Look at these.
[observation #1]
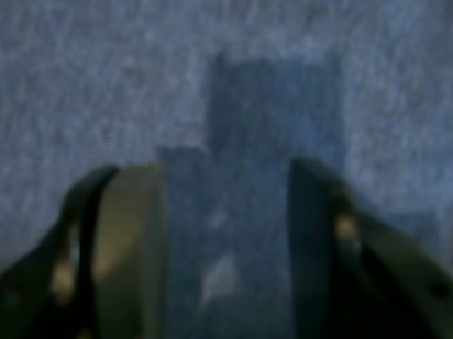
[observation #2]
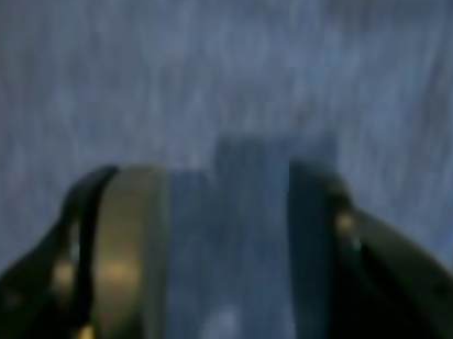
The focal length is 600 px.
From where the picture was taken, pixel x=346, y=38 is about 20.5 cm away.
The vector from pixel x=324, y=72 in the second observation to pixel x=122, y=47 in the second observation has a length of 6.6 cm.
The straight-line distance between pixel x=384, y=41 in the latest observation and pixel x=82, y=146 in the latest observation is 10.5 cm.
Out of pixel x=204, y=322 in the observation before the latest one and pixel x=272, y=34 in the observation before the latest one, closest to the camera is pixel x=204, y=322 in the observation before the latest one.
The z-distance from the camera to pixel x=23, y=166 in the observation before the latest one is 16.6 cm.
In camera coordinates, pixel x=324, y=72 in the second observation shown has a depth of 20.2 cm.
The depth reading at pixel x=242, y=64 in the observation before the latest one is 17.8 cm.
